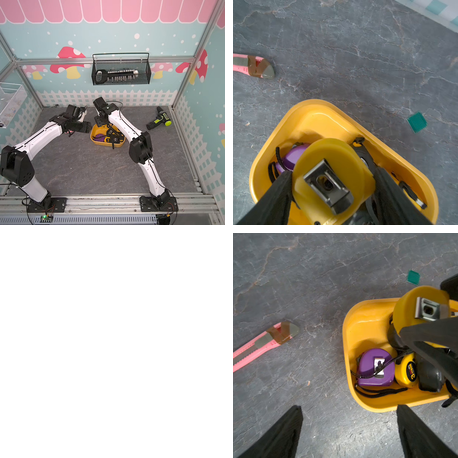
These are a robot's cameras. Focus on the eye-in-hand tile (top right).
Q1. In the real world, how wide is the small green square near (417, 122) (inches)? Number only.
A1. 1.2

Q2. Of the two, the yellow tape measure near (326, 155) and the pink utility knife near (233, 62), which one is farther back?
A2. pink utility knife

Q3. How far from the camera would you say the small green square near (417, 122) is (inches)? Number only.
A3. 9.5

